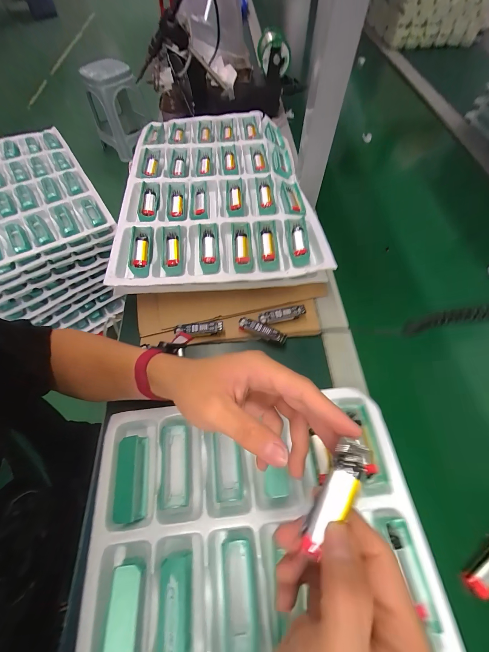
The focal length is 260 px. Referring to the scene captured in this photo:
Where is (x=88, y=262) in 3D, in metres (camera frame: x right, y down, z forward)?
(-0.351, -0.143, 0.581)

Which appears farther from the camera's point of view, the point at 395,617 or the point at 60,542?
the point at 60,542

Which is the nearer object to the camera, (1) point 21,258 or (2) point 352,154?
(1) point 21,258

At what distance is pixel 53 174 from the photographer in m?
0.599

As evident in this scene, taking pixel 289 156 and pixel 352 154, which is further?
pixel 352 154

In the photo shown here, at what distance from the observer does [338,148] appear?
116.8 centimetres

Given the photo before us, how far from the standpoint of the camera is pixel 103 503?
0.865 ft

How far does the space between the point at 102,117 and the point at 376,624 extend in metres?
2.255

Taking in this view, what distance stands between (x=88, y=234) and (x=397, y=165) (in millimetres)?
1441

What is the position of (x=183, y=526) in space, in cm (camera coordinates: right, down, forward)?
(-6.0, 19.9, 25.5)

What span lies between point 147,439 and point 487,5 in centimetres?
149.0

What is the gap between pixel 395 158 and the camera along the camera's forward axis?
1246 mm

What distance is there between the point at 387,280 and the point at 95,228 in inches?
30.58

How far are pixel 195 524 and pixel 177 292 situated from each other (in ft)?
0.923

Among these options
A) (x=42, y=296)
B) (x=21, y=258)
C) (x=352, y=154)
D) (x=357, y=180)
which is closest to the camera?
(x=21, y=258)

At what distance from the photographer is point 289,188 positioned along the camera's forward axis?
1.500 ft

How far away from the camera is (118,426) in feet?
0.981

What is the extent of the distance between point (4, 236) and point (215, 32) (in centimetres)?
59.1

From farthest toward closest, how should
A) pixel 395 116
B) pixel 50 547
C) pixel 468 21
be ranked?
pixel 395 116 → pixel 468 21 → pixel 50 547

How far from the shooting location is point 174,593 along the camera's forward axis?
0.229 m

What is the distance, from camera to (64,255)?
54.2 cm

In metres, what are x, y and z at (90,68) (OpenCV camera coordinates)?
(-0.940, -1.571, 1.572)

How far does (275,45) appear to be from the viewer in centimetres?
56.9
